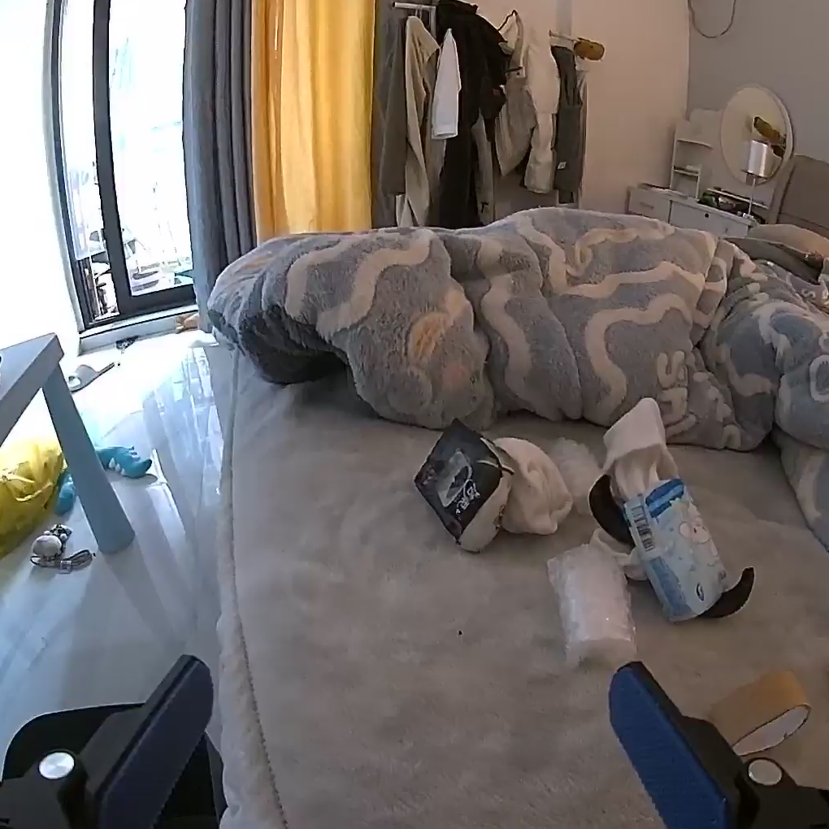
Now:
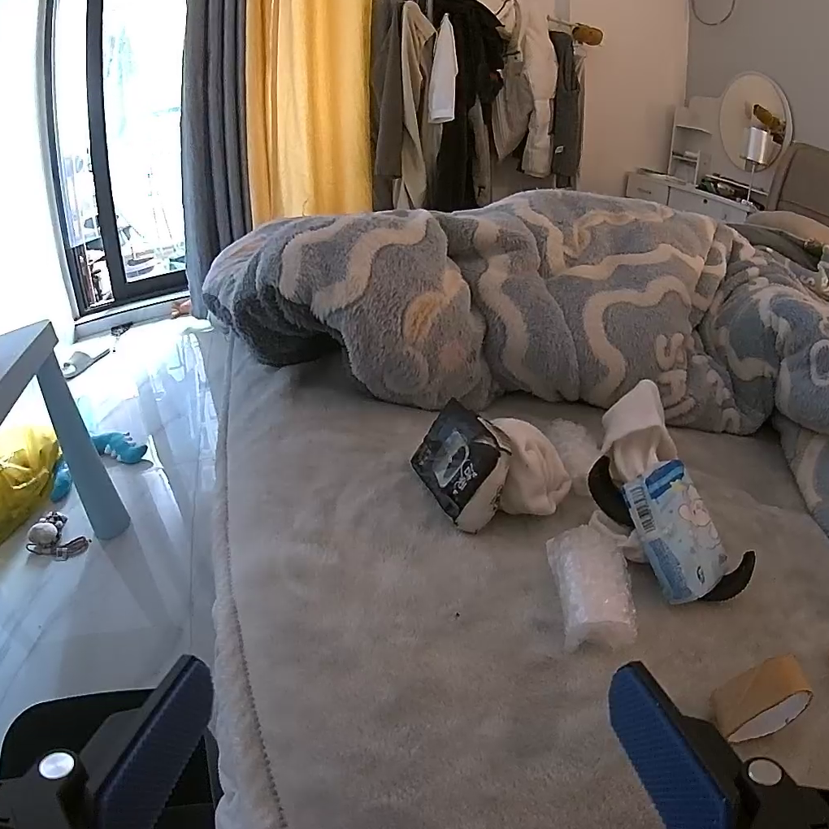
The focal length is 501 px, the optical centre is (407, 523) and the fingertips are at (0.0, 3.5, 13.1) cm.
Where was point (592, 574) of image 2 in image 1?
[592, 592]
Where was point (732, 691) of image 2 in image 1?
[731, 705]
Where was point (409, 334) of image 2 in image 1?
[413, 354]
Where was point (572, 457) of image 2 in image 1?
[574, 476]
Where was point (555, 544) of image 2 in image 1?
[556, 563]
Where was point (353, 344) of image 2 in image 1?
[357, 363]
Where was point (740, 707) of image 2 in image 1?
[739, 720]
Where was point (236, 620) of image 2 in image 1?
[241, 636]
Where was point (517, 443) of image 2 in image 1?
[519, 463]
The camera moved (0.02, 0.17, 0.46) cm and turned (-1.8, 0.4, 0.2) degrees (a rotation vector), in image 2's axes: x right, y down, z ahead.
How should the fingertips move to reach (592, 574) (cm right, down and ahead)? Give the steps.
Match in image 1: (592, 592)
Lens distortion: small
Without the rotation = (592, 592) rotated by (1.8, -0.4, -0.2) degrees = (588, 575)
Parallax in x = 588 − 592 = -4 px, too small to triangulate
Depth ≈ 22.4 cm
Right of the camera ≈ 8.7 cm
Down from the camera ≈ 2.4 cm
From the fingertips = (right, down, depth) − fingertips = (8.7, 2.4, 22.4) − (0.0, 3.5, 13.1) = (8.7, -1.1, 9.3) cm
If I closed now, would that point be between the fingertips? no
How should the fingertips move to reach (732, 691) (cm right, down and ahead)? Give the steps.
Match in image 1: (731, 705)
Lens distortion: too large to triangulate
Depth ≈ 17.1 cm
Right of the camera ≈ 13.8 cm
Down from the camera ≈ 7.2 cm
From the fingertips = (right, down, depth) − fingertips = (13.8, 7.2, 17.1) − (0.0, 3.5, 13.1) = (13.8, 3.7, 4.0) cm
If I closed now, would that point be between the fingertips? no
